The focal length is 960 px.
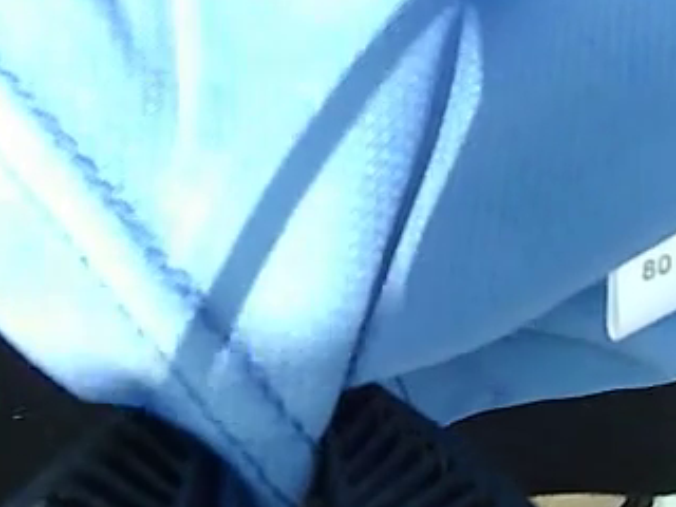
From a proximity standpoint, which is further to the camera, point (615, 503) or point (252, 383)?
point (615, 503)

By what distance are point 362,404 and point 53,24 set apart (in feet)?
0.192

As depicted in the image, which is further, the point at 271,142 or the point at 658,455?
the point at 658,455

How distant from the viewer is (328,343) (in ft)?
0.390

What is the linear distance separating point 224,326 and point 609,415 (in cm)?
17.5

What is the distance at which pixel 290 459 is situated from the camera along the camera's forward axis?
11.8 cm

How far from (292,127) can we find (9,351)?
0.318 ft

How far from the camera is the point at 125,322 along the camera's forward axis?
11.5cm

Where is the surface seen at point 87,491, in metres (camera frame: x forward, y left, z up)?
(0.101, 0.026, -0.025)

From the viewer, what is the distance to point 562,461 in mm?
276

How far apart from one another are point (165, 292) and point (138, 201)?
0.037ft

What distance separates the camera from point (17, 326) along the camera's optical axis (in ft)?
0.386

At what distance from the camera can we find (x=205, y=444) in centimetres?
11.6

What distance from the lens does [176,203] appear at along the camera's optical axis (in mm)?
116

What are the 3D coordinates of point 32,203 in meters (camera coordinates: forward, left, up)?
(0.114, 0.036, 0.006)

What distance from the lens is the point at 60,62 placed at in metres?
0.112
